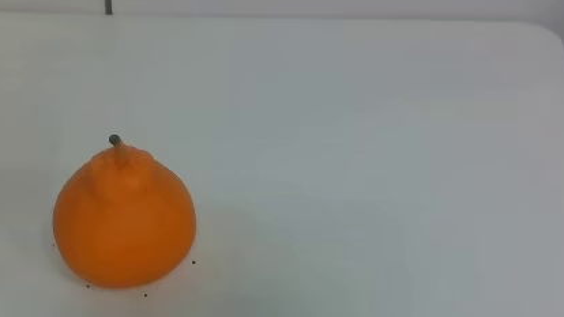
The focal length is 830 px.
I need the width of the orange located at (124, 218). Best guess: 8.1 centimetres.
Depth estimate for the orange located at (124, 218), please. About 45.4 centimetres from the camera.
